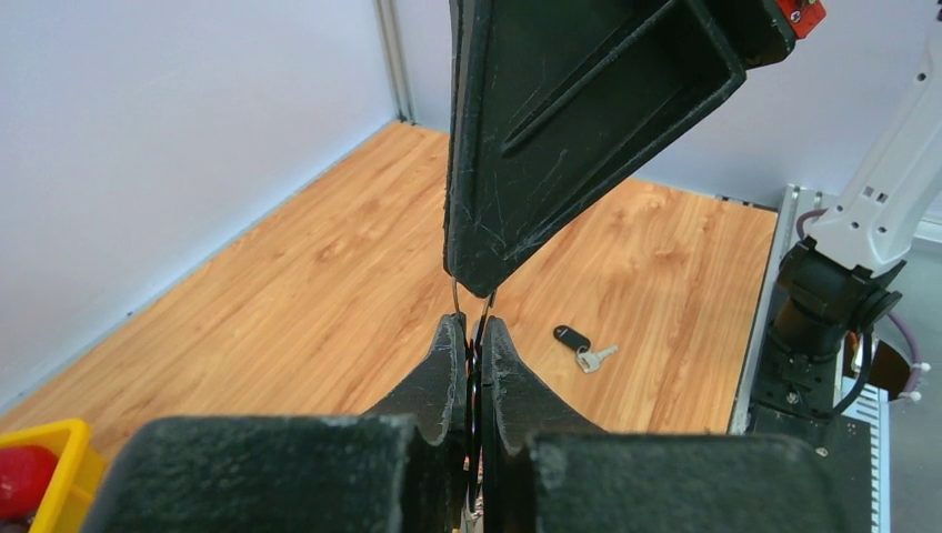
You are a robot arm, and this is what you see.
**How far is the black tag laterally from where the fingertips are? Give it in centimeters.**
Right 10.2 cm.

**Is the thin silver key rightward of where the gripper currently is? Answer yes or no.**
Yes.

**Given the gripper's current pointing direction, how far ahead of the fingertips is the black tag? Give it in centimeters.**
21.3 cm.

**How far does the arm still need to advance before the fingertips are even with the thin silver key? Give it in centimeters.**
18.0 cm.

